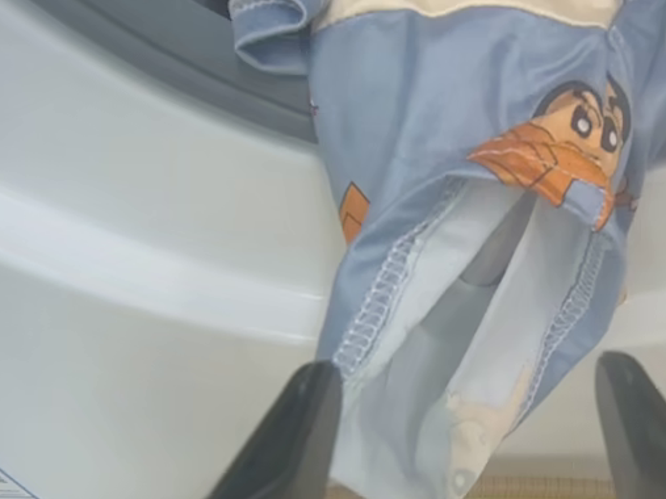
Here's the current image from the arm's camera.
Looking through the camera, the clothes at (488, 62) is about 14.5 centimeters away.
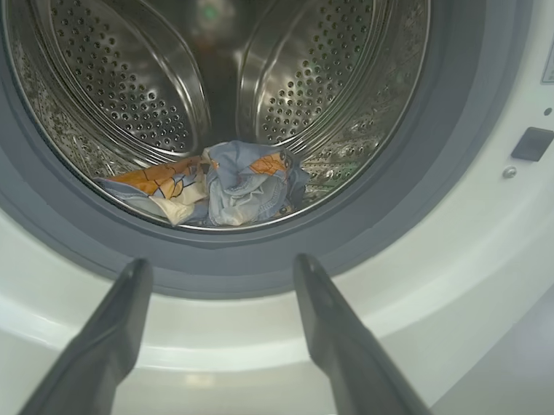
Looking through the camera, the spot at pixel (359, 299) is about 31.0 centimeters away.
